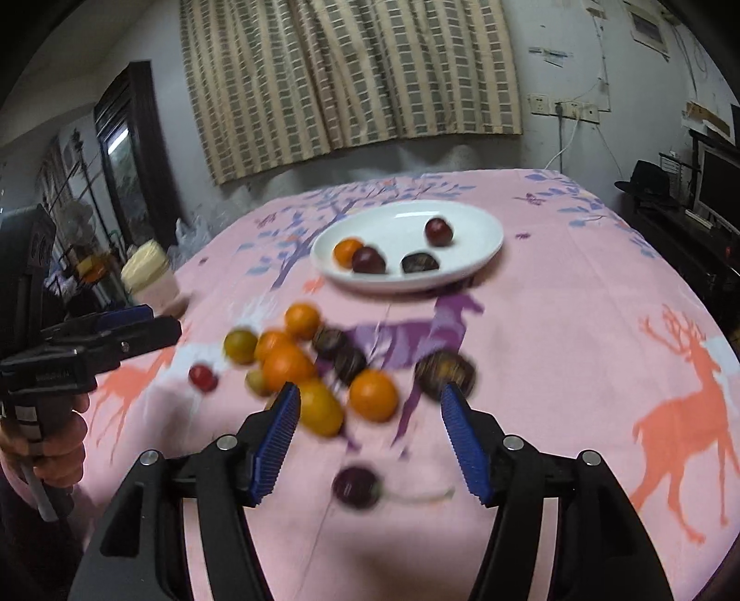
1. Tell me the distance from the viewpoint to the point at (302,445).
about 18.7 centimeters
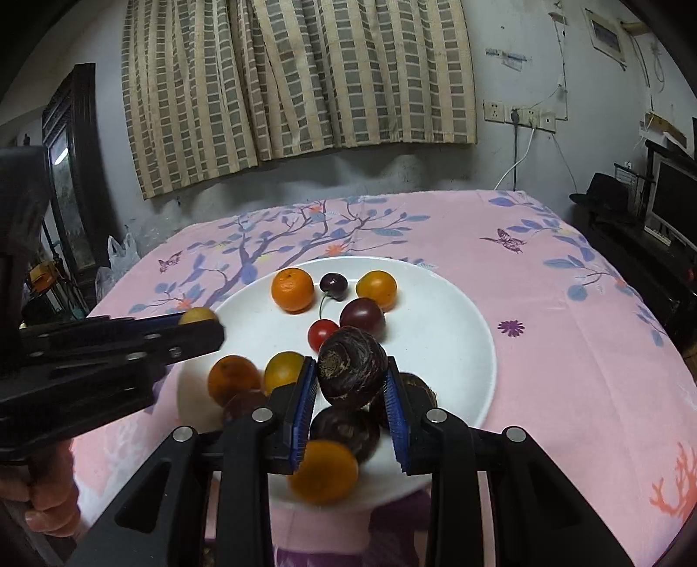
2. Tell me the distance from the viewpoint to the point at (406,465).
about 6.9 centimeters
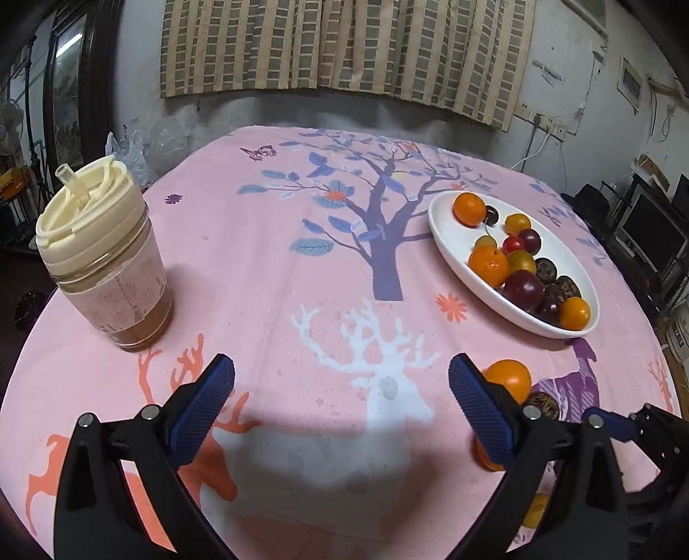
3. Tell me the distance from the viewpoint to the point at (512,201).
about 44.1 centimeters
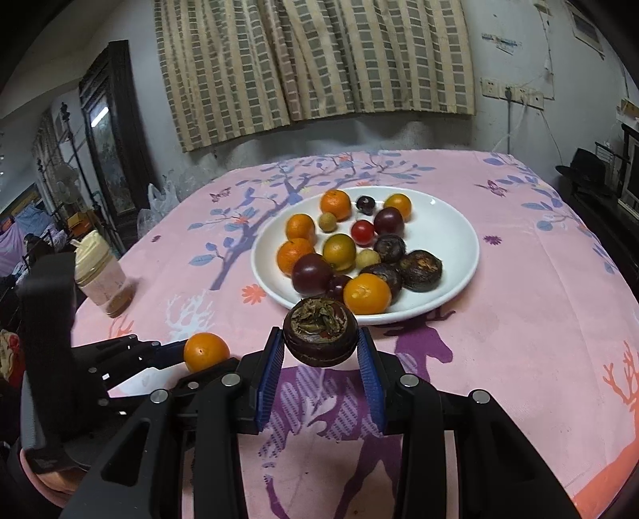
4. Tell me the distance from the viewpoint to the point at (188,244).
about 39.3 centimeters
